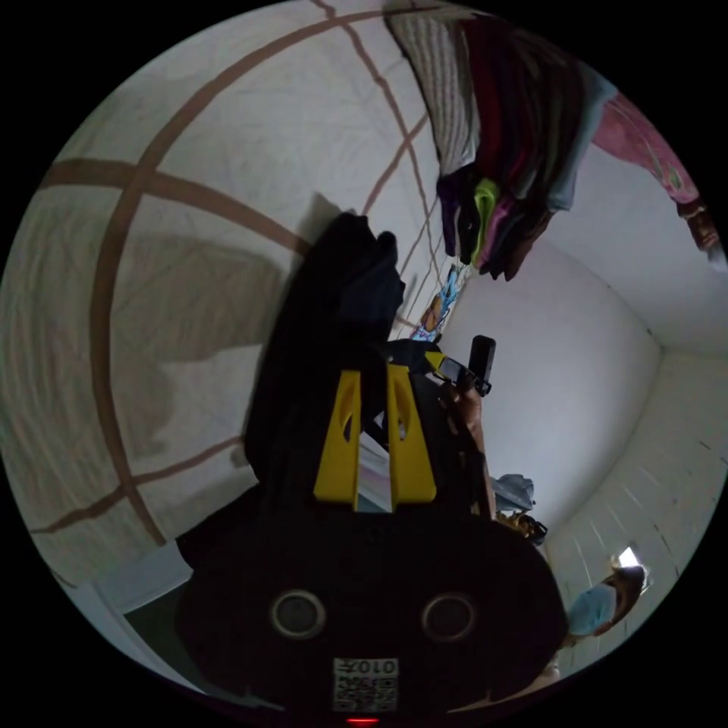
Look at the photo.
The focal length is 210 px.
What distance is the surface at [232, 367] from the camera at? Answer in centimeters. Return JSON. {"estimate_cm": 15.2}
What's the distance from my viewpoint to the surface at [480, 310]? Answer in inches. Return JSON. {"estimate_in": 65.9}
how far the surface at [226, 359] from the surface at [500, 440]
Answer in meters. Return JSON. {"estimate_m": 2.168}
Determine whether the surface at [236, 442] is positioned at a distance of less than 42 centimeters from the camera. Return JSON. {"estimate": true}
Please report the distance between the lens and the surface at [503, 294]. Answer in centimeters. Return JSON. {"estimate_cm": 159.2}
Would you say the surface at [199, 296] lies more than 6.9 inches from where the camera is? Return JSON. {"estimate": false}
